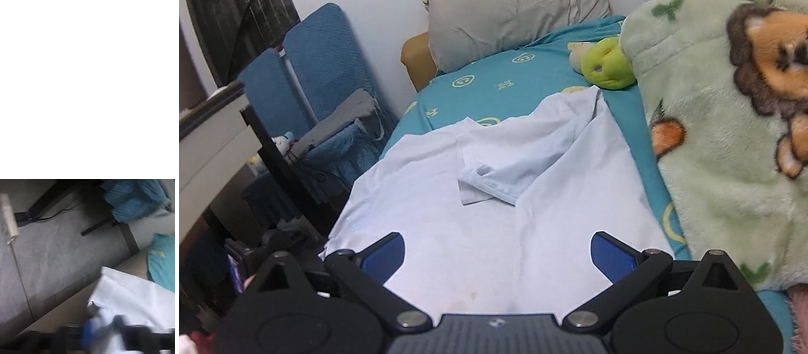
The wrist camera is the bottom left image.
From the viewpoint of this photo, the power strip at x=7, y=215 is 59 cm away.
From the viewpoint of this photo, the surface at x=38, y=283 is 61 cm away.
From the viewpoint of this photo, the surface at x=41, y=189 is 86 cm away.
